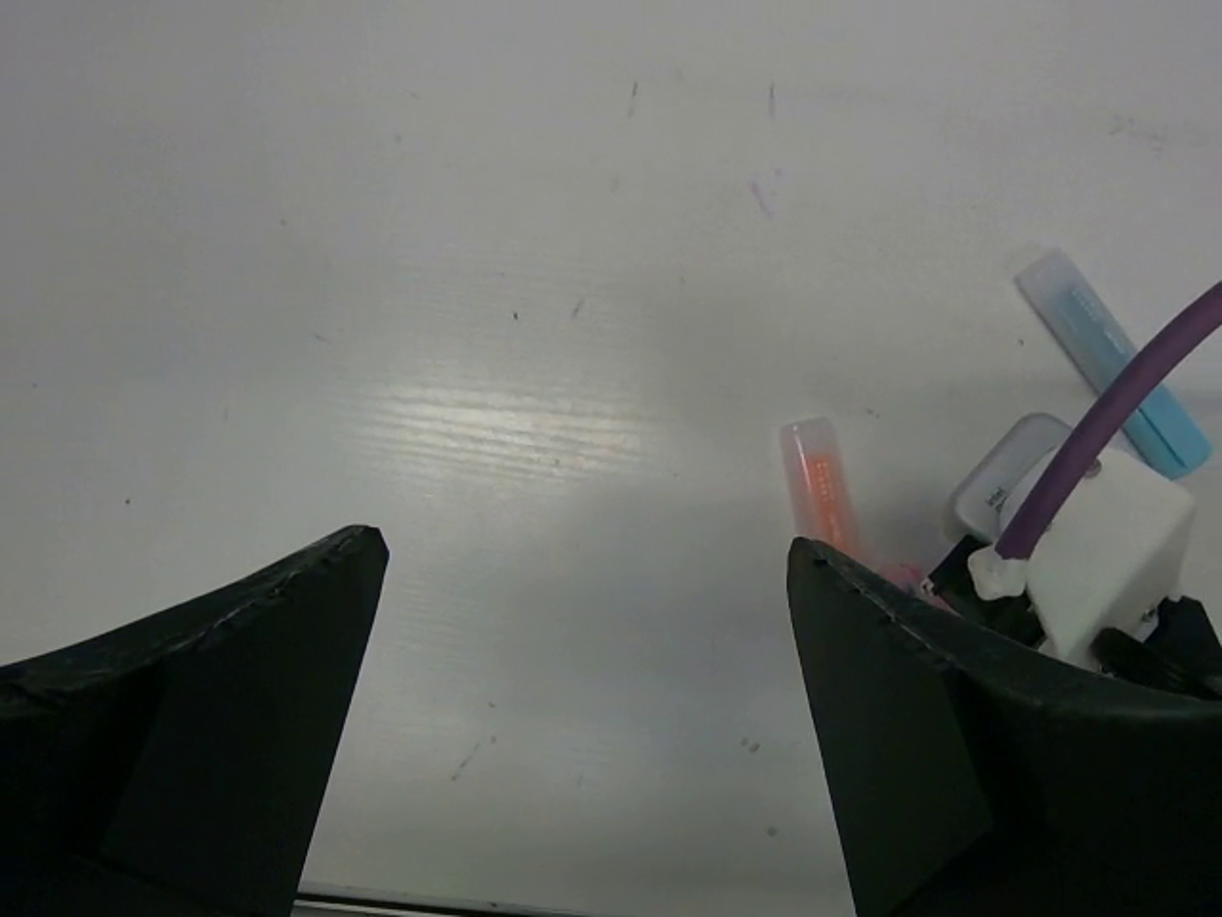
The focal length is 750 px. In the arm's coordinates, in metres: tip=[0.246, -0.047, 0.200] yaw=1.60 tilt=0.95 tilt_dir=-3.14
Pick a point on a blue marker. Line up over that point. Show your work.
Blue marker: at (1159, 428)
Going straight down, the gripper lands at: (583, 532)
Error right in the picture ≈ 0.254 m
Error up in the picture ≈ 0.047 m
Picture right, in the arm's axes = (cos(yaw), sin(yaw)) = (cos(1.60), sin(1.60)) = (-0.029, 1.000)
Picture up, in the arm's axes = (-sin(yaw), cos(yaw)) = (-1.000, -0.029)
Move = error right × picture right + error up × picture up = 0.254 × (-0.029, 1.000) + 0.047 × (-1.000, -0.029) = (-0.054, 0.253) m
Goal = tip + move = (0.246, -0.047) + (-0.054, 0.253) = (0.192, 0.206) m
Length of the move = √((-0.054)² + 0.253²) = 0.259 m
Lined up before moving (within 0.02 m)? 0.259 ≥ 0.02, so no
